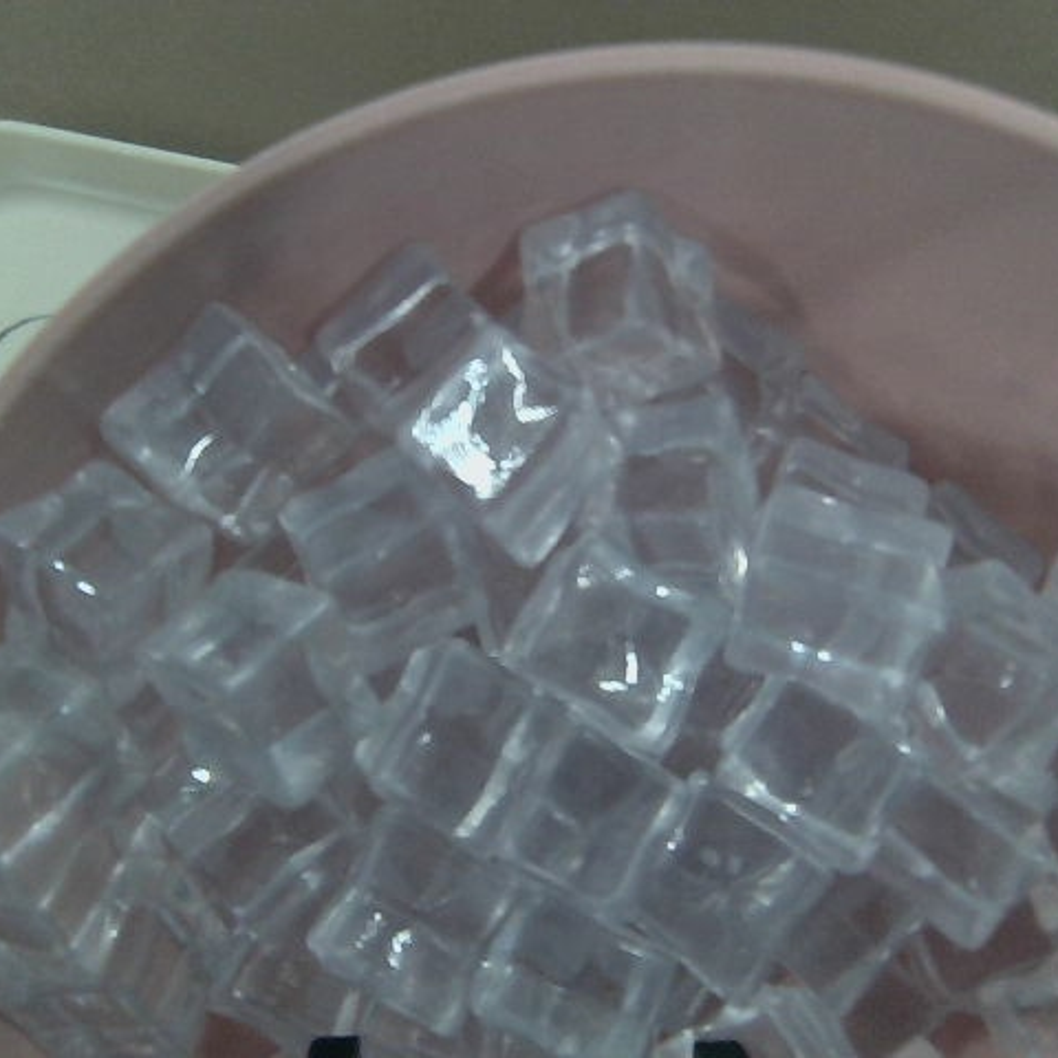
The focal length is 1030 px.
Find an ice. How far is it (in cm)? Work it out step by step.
Position in the image: (223, 428)
Endpoints: (161, 364), (294, 493)
Size in pixels = sqrt((294 - 161)^2 + (493 - 364)^2) = 185 px
Physical size: about 2.5 cm
Distance = focal length * physical size / size in pixels = 1030 * 2.5 / 185 = 13.9 cm
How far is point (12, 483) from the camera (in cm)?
12.9
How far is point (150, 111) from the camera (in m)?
0.225
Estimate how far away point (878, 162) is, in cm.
12.5
